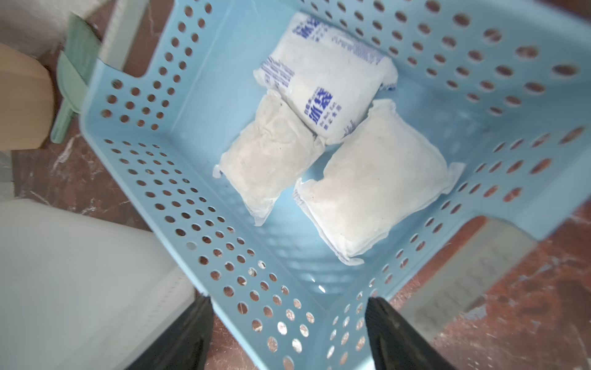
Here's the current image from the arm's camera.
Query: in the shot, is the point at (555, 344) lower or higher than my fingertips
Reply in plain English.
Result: In the shot, the point at (555, 344) appears lower than the fingertips.
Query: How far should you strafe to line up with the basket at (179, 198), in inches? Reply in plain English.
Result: The left-right offset of the basket at (179, 198) with respect to the end effector is 4.2 inches to the left.
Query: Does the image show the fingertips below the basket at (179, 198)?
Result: Yes.
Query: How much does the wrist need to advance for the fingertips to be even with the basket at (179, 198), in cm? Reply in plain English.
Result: The remaining forward travel before the fingers are even with the basket at (179, 198) is 11.1 centimeters.
